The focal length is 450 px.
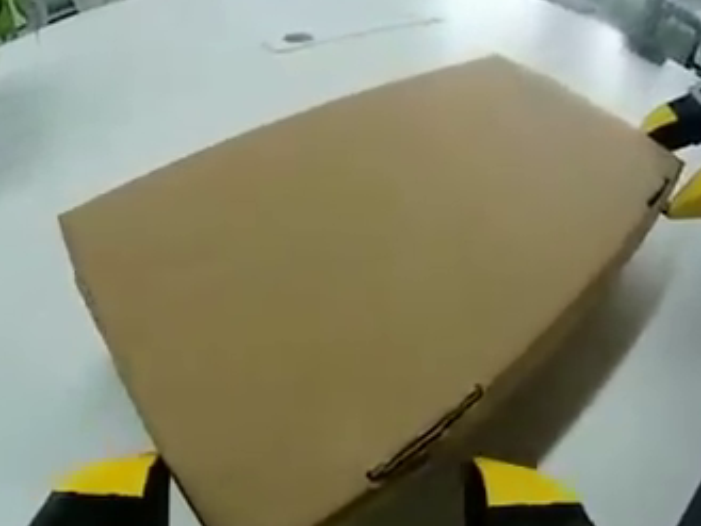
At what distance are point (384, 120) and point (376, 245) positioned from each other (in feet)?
0.271

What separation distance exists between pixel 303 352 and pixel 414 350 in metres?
0.031

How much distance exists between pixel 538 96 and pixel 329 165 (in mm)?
155

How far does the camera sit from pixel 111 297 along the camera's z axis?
0.429 feet

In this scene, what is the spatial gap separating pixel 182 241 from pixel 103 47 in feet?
2.018

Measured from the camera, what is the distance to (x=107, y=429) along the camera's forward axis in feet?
0.627

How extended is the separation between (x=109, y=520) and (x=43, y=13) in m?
3.177

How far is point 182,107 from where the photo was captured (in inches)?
16.10

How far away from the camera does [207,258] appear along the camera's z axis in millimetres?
142

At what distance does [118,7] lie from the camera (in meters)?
0.739

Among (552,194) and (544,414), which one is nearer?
(552,194)

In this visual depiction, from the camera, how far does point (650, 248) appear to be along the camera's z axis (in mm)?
295

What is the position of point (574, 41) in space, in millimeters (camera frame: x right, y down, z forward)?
(392, -376, 636)

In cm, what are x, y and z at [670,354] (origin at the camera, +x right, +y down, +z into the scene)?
(20.6, 5.9, 23.1)

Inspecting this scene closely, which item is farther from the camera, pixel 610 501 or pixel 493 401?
pixel 610 501

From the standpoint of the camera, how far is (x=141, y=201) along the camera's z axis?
0.161m

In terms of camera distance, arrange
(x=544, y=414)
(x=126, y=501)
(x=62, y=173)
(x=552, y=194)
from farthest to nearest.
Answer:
1. (x=62, y=173)
2. (x=544, y=414)
3. (x=552, y=194)
4. (x=126, y=501)

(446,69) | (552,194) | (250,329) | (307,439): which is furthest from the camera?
(446,69)

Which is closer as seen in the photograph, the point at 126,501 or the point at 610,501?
the point at 126,501

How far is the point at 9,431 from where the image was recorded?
0.590 feet

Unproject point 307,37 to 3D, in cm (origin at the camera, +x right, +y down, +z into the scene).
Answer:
(-5.3, -30.2, 54.5)

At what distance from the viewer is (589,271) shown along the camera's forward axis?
0.146 m

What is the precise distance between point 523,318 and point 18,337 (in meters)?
0.275
